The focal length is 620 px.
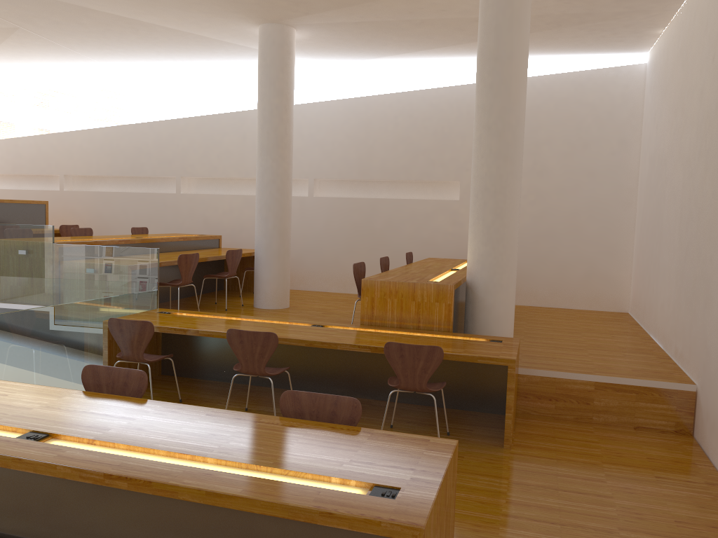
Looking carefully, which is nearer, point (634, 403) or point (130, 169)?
point (634, 403)

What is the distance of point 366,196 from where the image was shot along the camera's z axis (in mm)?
9047

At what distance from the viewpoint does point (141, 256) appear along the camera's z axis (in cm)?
566

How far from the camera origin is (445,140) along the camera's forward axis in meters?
8.45

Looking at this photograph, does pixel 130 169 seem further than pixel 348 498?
Yes

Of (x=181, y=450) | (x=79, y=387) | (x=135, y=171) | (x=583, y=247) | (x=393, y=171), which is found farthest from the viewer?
(x=135, y=171)

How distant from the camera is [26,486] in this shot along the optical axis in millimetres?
2227

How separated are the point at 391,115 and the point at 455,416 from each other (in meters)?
5.08

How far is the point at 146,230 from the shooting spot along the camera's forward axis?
8994 mm

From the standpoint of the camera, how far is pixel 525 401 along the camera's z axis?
4.79 metres

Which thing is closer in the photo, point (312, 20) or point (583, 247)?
point (312, 20)

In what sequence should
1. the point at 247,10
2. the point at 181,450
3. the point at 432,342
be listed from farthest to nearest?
the point at 247,10
the point at 432,342
the point at 181,450

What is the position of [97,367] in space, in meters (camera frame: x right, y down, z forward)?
(-1.33, 0.50, 3.18)

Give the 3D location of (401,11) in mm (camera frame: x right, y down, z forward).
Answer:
(433, -2628, 6342)

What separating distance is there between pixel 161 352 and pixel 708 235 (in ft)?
14.9

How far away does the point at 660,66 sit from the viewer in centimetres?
670

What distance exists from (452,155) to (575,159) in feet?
5.19

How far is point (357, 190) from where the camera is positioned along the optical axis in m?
9.08

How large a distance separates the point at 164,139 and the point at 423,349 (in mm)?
7132

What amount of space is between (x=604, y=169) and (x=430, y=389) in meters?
5.16

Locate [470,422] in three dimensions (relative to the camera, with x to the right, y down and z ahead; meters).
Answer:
(0.83, 1.14, 4.62)

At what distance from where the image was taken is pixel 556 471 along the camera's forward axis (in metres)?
3.76

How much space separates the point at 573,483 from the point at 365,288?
2207 millimetres
